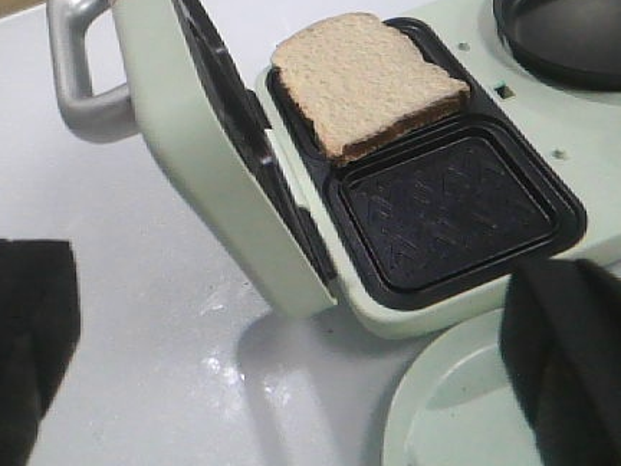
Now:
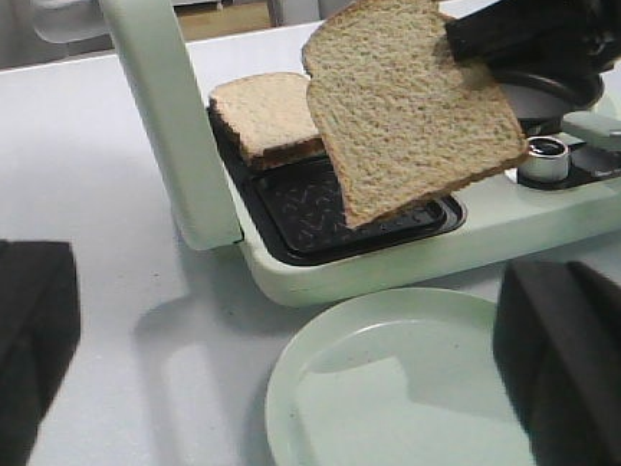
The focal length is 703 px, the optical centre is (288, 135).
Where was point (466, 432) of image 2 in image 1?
out of view
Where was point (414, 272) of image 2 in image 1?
hidden
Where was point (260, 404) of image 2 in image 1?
[376, 448]
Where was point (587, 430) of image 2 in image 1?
on the gripper
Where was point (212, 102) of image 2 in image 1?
[276, 73]
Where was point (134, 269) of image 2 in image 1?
[223, 274]
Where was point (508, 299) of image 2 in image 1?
on the gripper
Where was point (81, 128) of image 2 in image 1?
hidden
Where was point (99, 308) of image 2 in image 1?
[196, 327]
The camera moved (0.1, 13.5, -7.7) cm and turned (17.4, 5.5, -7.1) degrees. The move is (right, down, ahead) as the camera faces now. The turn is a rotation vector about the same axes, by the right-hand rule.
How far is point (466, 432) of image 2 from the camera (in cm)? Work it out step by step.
In image 1: out of view, so can't triangulate
Depth by eye ≈ 37.9 cm
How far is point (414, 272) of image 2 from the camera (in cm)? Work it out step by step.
In image 1: hidden, so can't triangulate
Depth by eye ≈ 45.0 cm
